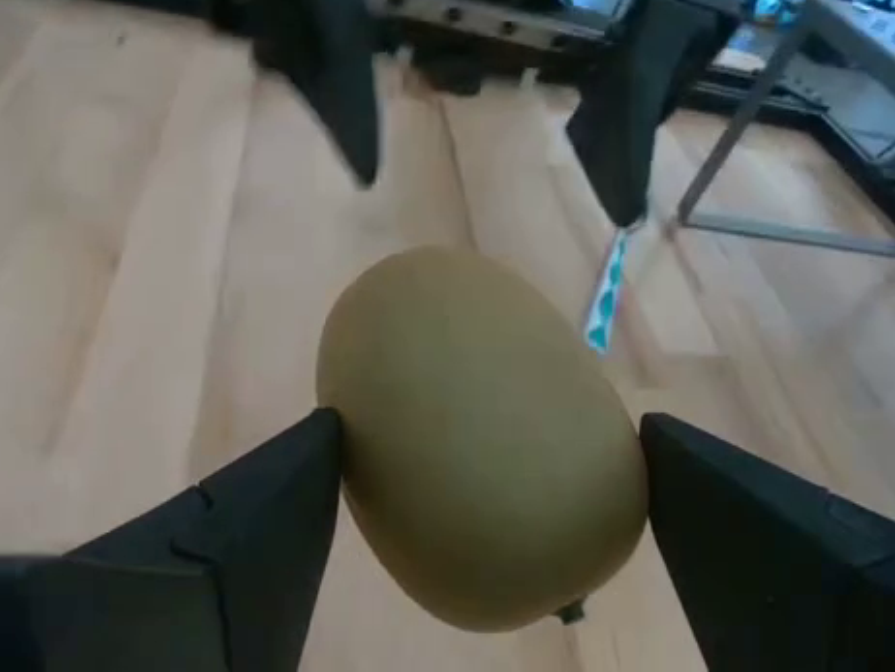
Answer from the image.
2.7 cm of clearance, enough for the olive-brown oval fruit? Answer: No.
